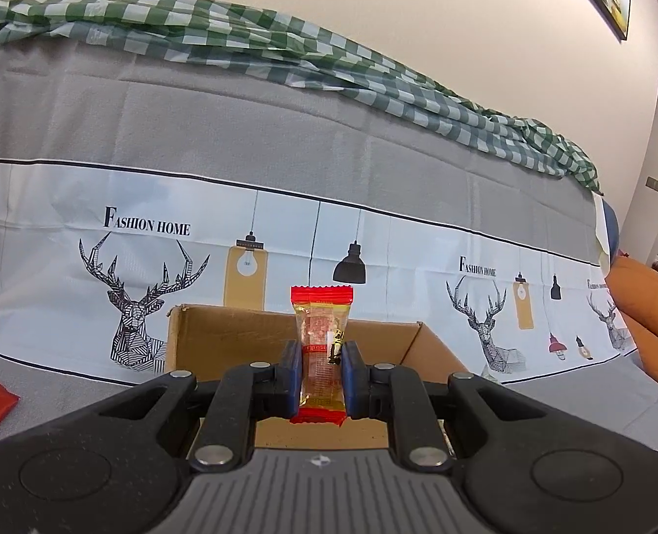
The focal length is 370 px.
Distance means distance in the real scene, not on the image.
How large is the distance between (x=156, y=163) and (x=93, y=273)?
17.6cm

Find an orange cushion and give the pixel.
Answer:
(657, 321)

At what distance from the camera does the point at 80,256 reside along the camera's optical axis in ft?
1.35

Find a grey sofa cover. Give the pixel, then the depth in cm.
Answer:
(88,140), 39.9 cm

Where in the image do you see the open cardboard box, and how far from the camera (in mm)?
(216, 331), 330 mm

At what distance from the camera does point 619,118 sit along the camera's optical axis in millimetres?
1130

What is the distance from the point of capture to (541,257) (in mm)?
824

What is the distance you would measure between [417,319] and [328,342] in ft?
1.65

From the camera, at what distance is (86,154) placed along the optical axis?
0.40m

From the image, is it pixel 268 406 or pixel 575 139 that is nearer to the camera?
pixel 268 406

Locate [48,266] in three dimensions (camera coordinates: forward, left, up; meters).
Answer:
(0.389, 0.381, 0.000)

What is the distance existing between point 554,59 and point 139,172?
3.972 ft

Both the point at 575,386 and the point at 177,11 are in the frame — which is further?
the point at 575,386

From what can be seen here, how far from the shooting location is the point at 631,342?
84.2 cm

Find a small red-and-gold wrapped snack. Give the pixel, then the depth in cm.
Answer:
(322, 326), 15.2 cm

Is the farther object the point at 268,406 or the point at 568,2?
the point at 568,2

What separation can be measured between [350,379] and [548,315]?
872 millimetres

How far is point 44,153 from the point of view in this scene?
367 millimetres

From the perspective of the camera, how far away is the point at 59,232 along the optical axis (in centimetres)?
40.1

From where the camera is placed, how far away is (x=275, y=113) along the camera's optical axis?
50.7 cm

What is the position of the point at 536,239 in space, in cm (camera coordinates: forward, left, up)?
(81.8, -52.8, 6.8)
